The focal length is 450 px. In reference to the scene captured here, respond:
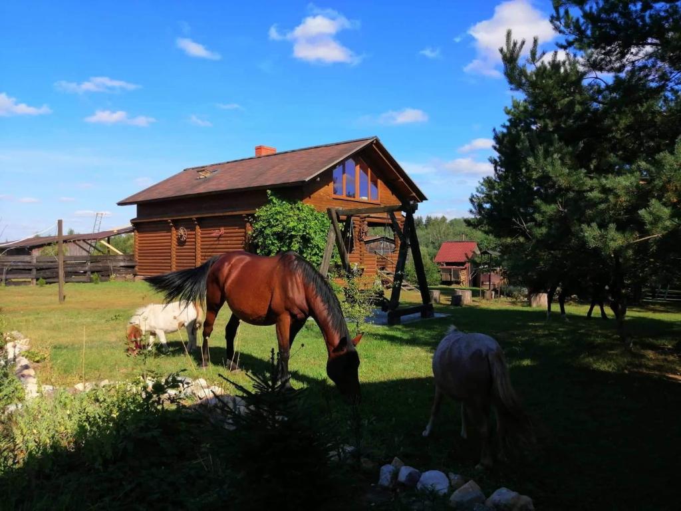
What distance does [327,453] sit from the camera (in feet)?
8.02

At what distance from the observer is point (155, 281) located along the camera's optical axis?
7594 mm

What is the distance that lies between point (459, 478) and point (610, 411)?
327cm

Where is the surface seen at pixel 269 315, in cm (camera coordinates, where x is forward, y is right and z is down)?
(677, -107, 89)

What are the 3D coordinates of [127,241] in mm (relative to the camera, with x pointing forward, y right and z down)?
(44906, -21199, -1422)

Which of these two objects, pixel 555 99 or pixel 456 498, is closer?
pixel 456 498

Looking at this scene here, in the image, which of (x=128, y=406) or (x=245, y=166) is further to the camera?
(x=245, y=166)

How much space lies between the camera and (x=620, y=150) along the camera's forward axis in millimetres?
7574

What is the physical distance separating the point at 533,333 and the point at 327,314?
750 cm

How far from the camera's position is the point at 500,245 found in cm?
1194

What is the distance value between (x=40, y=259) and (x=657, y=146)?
2916 cm

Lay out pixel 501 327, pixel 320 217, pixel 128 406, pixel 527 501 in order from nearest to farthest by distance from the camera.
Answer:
1. pixel 527 501
2. pixel 128 406
3. pixel 501 327
4. pixel 320 217

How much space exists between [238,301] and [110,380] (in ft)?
6.76

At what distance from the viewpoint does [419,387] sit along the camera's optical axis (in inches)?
262

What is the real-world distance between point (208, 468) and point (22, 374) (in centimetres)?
375

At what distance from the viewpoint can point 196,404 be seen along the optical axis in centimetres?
512

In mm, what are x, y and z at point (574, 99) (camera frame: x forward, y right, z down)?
(7434, 3860, -2568)

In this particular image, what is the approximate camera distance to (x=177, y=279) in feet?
24.8

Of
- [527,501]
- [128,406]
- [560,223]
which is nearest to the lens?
[527,501]

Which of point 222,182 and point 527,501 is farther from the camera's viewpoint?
point 222,182

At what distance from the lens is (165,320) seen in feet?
27.9

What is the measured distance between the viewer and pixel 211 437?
2568 millimetres

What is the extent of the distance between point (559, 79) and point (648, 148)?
1.79m
